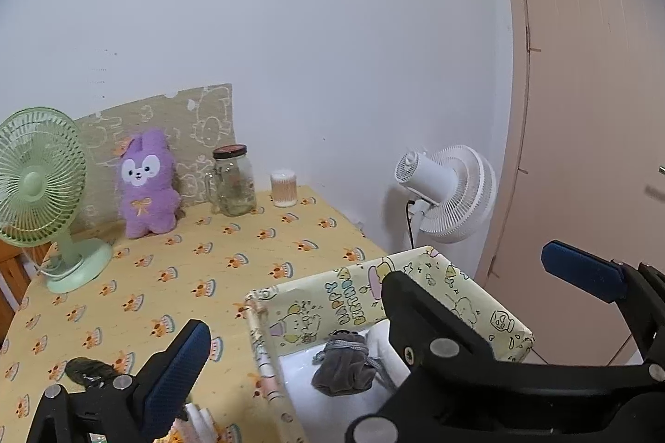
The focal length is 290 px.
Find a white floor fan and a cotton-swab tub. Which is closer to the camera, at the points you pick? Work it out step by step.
White floor fan: pixel (453, 192), depth ≈ 69.6 cm
Cotton-swab tub: pixel (283, 188), depth ≈ 59.8 cm
Depths: 59.8 < 69.6
Closer to the camera: cotton-swab tub
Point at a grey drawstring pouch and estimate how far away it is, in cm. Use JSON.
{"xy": [341, 366], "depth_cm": 22.9}
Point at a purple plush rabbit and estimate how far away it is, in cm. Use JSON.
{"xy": [147, 185], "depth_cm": 48.3}
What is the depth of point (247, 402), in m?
0.24
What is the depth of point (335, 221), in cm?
55.1
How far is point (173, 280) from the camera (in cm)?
39.6
